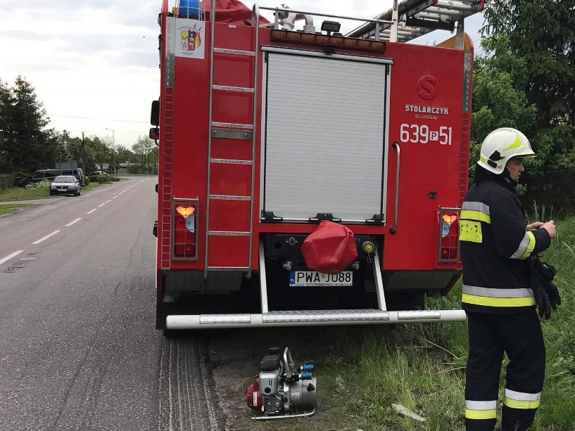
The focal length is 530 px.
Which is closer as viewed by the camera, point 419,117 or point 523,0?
point 419,117

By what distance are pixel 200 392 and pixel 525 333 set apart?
95.7 inches

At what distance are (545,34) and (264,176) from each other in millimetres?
12449

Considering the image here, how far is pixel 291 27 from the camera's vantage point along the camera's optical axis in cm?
476

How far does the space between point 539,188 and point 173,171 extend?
484 inches

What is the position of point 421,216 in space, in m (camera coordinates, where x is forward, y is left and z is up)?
(4.59, -1.16, -0.01)

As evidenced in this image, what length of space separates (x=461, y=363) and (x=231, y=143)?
264 centimetres

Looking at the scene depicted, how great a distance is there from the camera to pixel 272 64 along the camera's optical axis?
4.22 m

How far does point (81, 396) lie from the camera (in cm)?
405

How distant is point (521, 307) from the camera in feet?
9.93

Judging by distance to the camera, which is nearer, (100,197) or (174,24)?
(174,24)

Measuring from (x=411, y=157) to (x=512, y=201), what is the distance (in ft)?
5.26

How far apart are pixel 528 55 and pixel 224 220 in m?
11.9

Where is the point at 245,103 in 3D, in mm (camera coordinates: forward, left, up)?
(4154, 324, 879)

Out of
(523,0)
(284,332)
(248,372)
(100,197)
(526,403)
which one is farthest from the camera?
(100,197)

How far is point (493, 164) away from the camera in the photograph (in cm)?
312

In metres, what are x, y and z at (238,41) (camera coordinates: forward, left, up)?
(4.13, 0.38, 1.35)

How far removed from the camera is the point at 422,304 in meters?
5.15

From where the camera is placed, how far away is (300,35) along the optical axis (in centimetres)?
423

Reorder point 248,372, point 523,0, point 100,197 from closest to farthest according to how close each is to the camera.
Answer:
point 248,372, point 523,0, point 100,197

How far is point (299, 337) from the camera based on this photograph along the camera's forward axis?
539 centimetres

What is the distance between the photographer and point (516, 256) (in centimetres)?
296
